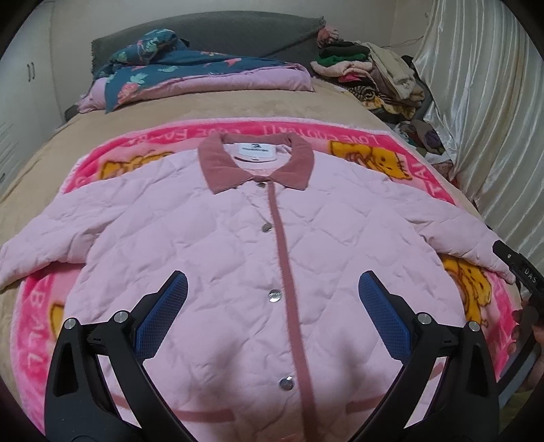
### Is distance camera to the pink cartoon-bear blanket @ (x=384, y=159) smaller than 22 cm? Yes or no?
No.

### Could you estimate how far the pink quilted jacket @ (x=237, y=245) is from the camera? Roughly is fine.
About 26 cm.

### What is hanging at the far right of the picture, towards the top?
It is a pale curtain.

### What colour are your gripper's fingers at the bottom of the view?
They are black.

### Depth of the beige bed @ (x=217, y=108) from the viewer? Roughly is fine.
About 73 cm.

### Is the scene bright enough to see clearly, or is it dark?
Bright and clear.

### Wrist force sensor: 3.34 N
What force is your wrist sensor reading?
3.34 N

